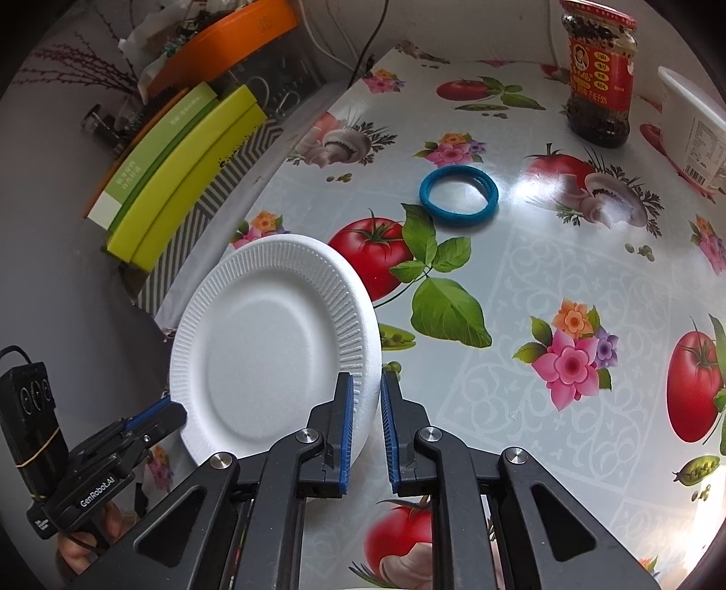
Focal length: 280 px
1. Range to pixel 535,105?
About 18.7 centimeters
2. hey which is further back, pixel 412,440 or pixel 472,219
Pixel 472,219
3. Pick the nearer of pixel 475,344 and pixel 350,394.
Pixel 350,394
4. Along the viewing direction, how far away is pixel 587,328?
About 11.3 centimeters
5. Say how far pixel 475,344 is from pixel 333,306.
About 7.8 centimeters
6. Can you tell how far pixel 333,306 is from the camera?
About 15.1 centimeters
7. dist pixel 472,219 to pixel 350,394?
About 12.7 centimeters
